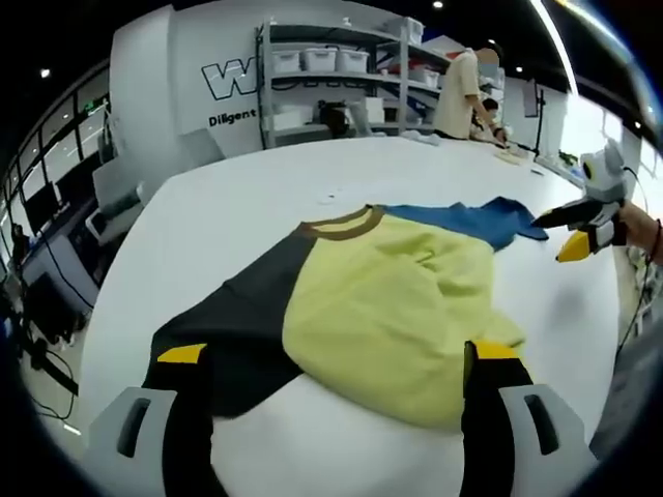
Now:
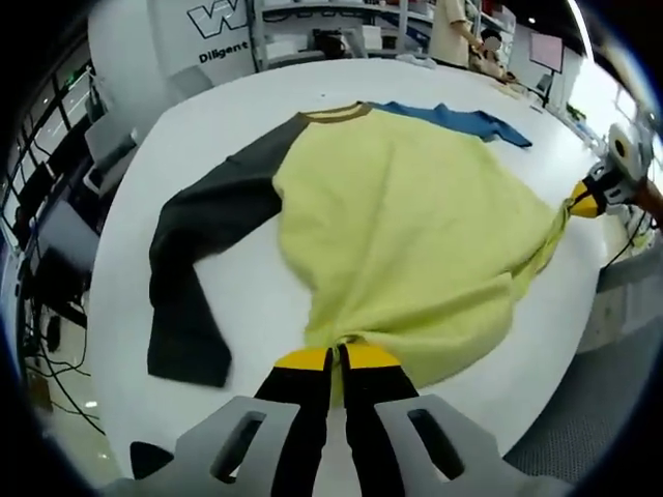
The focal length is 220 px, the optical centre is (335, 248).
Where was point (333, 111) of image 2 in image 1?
[341, 221]
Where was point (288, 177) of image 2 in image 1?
[297, 331]
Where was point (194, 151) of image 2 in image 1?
[189, 255]
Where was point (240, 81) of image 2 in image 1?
[247, 157]
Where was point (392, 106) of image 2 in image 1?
[403, 209]
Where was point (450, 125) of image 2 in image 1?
[470, 232]
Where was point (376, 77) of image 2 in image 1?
[384, 163]
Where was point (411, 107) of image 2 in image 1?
[424, 207]
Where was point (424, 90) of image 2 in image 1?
[431, 174]
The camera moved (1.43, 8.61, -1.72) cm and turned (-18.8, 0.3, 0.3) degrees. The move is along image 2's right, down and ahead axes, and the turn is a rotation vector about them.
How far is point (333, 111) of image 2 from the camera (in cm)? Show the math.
Match in image 1: (341, 221)
Lens distortion: too large to triangulate
Depth ≈ 32.7 cm
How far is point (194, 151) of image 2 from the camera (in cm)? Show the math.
Match in image 1: (189, 255)
Lens distortion: too large to triangulate
Depth ≈ 29.5 cm
